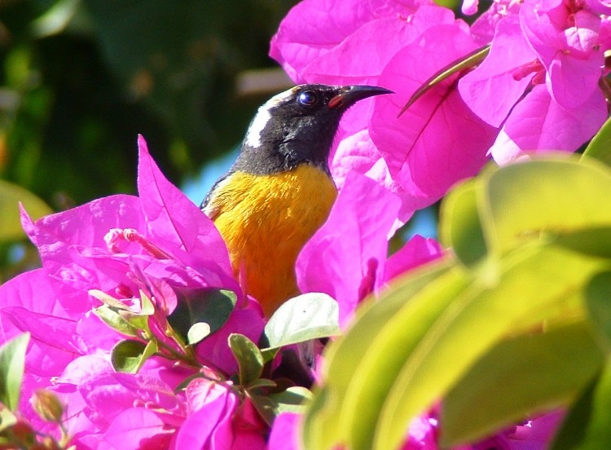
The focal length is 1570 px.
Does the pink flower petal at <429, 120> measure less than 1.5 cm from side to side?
No.
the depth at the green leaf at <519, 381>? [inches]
13 in.
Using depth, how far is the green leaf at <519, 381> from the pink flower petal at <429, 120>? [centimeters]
14 cm.
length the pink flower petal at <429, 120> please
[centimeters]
5 cm.
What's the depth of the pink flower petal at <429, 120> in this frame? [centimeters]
46 cm.
